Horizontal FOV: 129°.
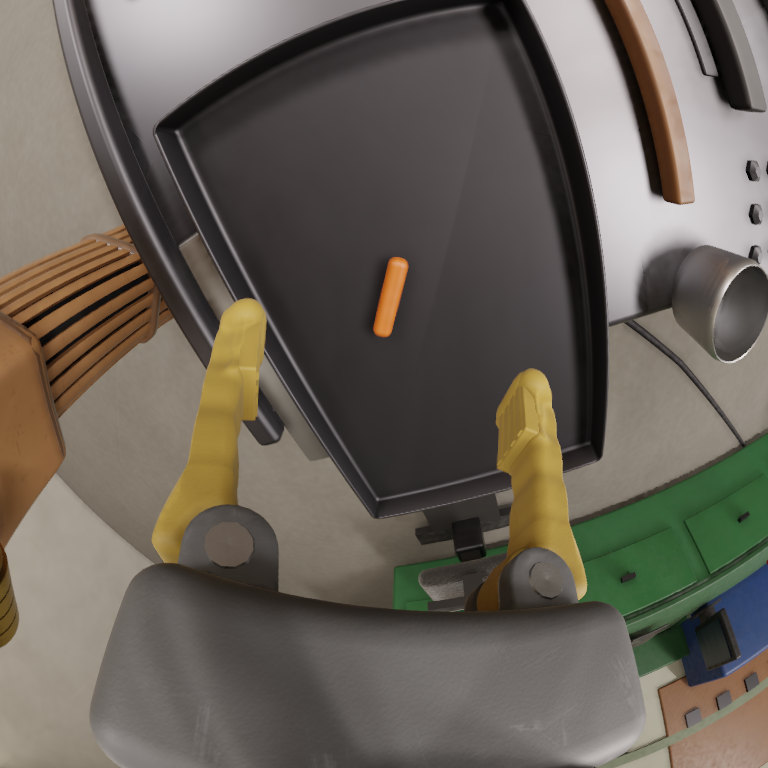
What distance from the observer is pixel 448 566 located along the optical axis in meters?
1.39

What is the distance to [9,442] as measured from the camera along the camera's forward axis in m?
0.23

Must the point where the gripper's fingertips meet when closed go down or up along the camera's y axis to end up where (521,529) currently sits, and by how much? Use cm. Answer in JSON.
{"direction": "down", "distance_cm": 4.9}

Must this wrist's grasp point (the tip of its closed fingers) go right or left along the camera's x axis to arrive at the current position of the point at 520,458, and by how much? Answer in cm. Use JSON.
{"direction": "right", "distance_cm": 4.4}

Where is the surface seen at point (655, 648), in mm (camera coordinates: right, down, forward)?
(2370, 2309, 1635)

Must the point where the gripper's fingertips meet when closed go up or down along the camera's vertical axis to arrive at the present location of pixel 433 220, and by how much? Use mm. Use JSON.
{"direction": "up", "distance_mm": 138}

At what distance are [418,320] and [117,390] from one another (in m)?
1.86

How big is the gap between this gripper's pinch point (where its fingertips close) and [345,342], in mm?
224

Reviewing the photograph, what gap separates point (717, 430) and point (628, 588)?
120.9 centimetres

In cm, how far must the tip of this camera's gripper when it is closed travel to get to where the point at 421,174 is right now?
21.3

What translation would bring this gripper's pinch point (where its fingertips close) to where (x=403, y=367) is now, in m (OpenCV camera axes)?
(0.018, -0.009, 0.231)

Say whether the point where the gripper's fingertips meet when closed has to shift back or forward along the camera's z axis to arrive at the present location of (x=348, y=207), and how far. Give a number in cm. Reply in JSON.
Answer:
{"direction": "forward", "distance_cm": 14.0}

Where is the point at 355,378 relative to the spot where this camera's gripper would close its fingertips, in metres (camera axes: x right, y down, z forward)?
(-0.035, 0.003, 0.241)

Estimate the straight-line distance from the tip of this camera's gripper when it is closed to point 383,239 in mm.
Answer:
198

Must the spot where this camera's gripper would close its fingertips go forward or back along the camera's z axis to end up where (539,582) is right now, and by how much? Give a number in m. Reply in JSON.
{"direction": "back", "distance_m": 0.078}

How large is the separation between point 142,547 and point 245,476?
2.23m

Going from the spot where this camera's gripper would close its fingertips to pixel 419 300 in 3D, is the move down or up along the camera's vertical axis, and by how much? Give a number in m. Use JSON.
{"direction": "up", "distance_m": 0.072}

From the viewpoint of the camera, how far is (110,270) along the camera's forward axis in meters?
0.45

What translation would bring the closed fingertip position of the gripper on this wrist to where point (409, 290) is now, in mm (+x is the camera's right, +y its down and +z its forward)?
(21, -81, 183)

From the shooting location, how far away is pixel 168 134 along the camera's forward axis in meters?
0.21
